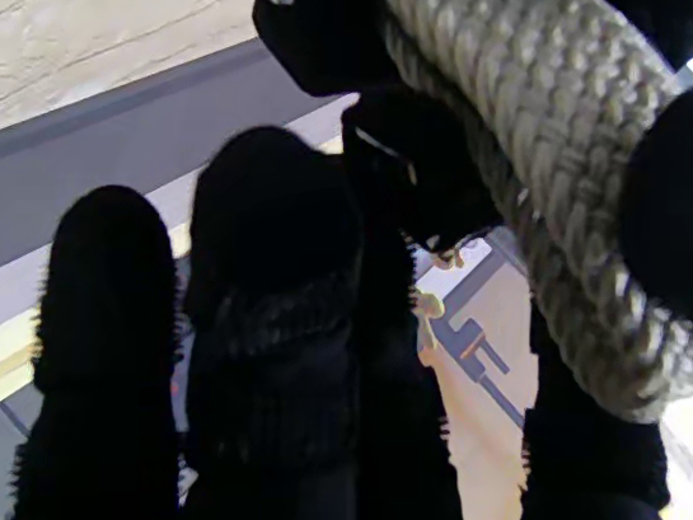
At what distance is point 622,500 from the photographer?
0.377 feet

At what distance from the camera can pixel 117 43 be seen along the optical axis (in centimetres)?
46.8

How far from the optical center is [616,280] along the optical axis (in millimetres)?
89

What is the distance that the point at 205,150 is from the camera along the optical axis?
540mm

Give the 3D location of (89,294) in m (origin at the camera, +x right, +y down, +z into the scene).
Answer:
(-0.038, 0.005, 0.105)

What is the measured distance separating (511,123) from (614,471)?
62mm

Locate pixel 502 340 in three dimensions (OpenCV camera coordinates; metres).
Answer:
(0.136, 0.070, 0.596)

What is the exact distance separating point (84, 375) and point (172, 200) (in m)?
0.411

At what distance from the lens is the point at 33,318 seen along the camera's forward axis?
0.419 meters

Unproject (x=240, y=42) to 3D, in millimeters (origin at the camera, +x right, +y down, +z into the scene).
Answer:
(-91, -189, 611)

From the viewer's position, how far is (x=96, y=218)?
0.104m

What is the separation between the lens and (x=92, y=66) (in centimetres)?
46.9

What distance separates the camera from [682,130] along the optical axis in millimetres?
77

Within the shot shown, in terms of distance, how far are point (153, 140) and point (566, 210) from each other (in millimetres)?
469

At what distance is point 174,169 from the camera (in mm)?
518
